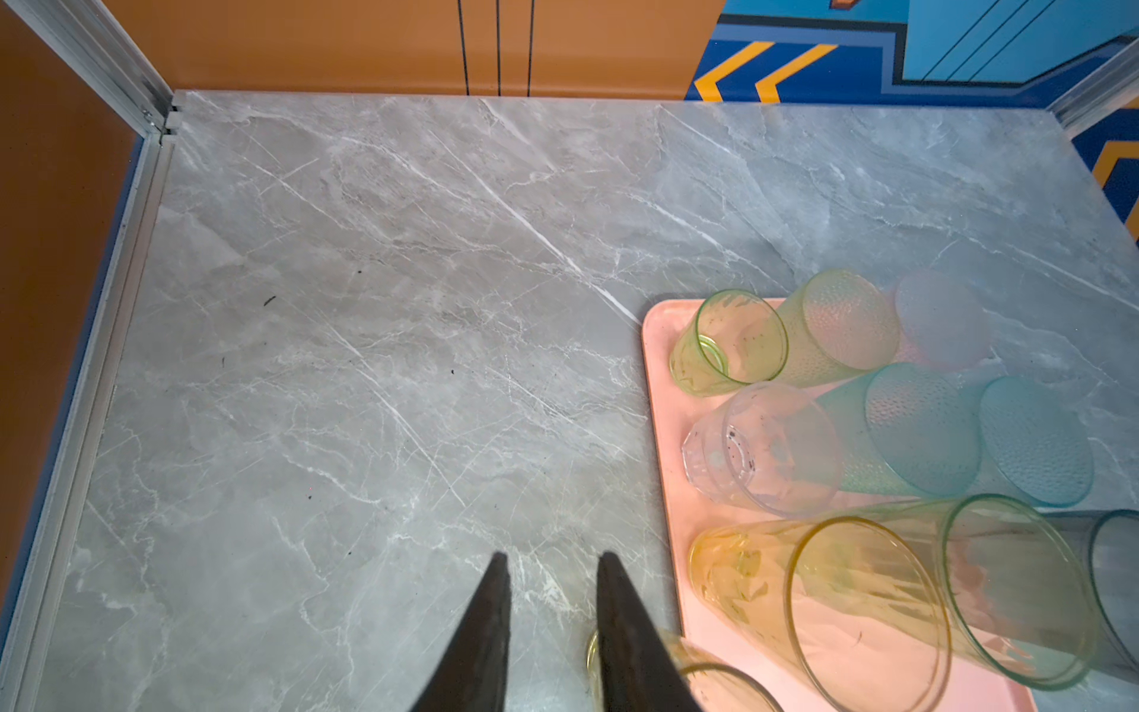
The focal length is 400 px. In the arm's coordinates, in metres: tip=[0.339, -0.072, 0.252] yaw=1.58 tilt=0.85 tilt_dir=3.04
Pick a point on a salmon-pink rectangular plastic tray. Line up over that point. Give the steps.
Salmon-pink rectangular plastic tray: at (979, 690)
Where the gripper would land: (520, 536)
Offset right in the image ≈ 0.363 m
Offset up in the image ≈ -0.108 m
Image right, in the arm's axes = (cos(yaw), sin(yaw)) = (cos(1.58), sin(1.58)) = (-0.009, 1.000)
Image up, in the arm's axes = (-sin(yaw), cos(yaw)) = (-1.000, -0.009)
Move = offset right · image right + offset up · image up = 0.363 · (-0.009, 1.000) + (-0.108) · (-1.000, -0.009) = (0.105, 0.364) m
Target = tip + move = (0.339, -0.072) + (0.105, 0.364) = (0.444, 0.292) m
Distance to move = √(0.105² + 0.364²) = 0.379 m
Already lined up (within 0.02 m)? 0.379 ≥ 0.02, so no
